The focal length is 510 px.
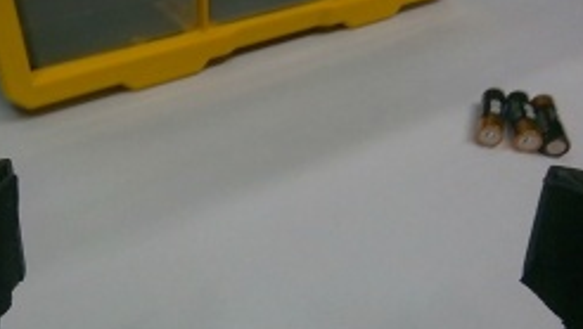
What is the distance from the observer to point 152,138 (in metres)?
0.287

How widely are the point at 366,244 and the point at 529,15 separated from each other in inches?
13.35

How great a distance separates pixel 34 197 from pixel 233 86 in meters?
0.150

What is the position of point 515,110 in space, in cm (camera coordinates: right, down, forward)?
(13.1, -3.2, 32.3)

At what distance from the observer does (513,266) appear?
0.243 metres

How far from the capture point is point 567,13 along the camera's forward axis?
0.491m

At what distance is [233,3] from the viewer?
352 millimetres

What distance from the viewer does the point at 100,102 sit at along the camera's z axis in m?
0.310

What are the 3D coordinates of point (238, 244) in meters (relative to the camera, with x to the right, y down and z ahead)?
(-0.025, 0.037, 0.233)

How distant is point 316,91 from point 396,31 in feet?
0.403

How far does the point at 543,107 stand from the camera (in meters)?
0.326

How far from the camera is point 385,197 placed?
0.270 metres

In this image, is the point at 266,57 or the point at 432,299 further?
the point at 266,57

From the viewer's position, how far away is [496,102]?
33.0cm

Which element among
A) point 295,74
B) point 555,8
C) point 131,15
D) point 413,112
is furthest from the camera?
point 555,8

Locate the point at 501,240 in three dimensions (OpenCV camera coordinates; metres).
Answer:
(0.097, 0.036, 0.255)

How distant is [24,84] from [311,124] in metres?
0.169

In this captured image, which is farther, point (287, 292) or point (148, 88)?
point (148, 88)

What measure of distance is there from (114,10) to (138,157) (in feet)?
0.315

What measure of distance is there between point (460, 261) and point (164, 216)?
13.7 centimetres

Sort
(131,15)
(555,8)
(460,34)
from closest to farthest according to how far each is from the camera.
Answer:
(131,15) → (460,34) → (555,8)

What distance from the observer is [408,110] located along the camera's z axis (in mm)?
338

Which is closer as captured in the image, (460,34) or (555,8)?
(460,34)
